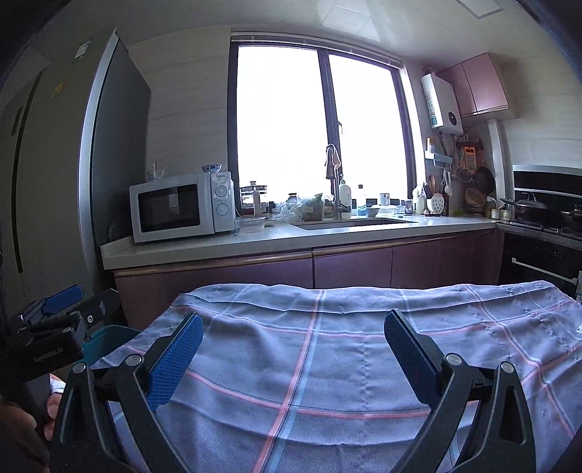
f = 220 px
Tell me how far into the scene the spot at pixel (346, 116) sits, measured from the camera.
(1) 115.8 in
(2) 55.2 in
2
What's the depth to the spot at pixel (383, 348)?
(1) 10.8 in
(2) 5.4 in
1
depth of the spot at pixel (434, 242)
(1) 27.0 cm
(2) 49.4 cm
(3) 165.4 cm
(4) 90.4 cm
4
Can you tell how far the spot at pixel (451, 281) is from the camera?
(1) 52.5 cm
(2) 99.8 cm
2
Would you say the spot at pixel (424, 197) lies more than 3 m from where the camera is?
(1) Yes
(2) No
2
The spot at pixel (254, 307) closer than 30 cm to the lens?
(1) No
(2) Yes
1
